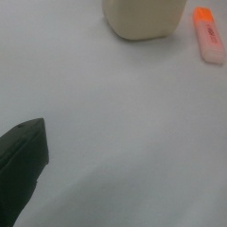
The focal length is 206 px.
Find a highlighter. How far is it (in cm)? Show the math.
Position in the image: (208, 36)
Edges: (196, 38), (217, 33)
Apparent size = sqrt((217 - 196)^2 + (38 - 33)^2) = 22 px
Real size ≈ 2.5 cm
Depth = focal length * real size / apparent size = 206 * 2.5 / 22 = 23.4 cm
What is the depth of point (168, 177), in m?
0.141
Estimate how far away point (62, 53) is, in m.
0.217
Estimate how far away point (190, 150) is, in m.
0.156
